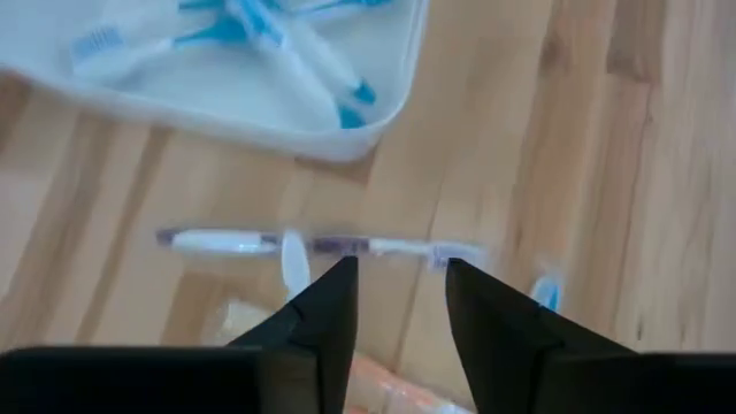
Straight-line distance, point <317, 158> to point <51, 116>? Answer in cm. Tell me briefly.
The distance is about 16.0 centimeters.

Find the real distance, not the image one, between point <577, 115> and point <474, 176>. Answer in cm. Tell me briefly.
Around 8.1 centimeters.

Say how far point <135, 133> is from point <167, 156>. Answer in cm. Tell me briefly.
It comes to 2.4 centimeters.

Estimate the distance from the camera to point <167, 156>. Answer in cm. Tell me briefly.
About 21.9 centimeters from the camera.

Depth of point <474, 176> from the viewer? Answer in cm. Tell me briefly.
Roughly 22.8 centimeters from the viewpoint.

Is point <317, 158> in excess of 17 centimeters from the lens?
yes

How far is point <51, 116> from me, looking through this camera? Answer in cm. Tell me briefly.
Estimated at 21.9 centimeters.

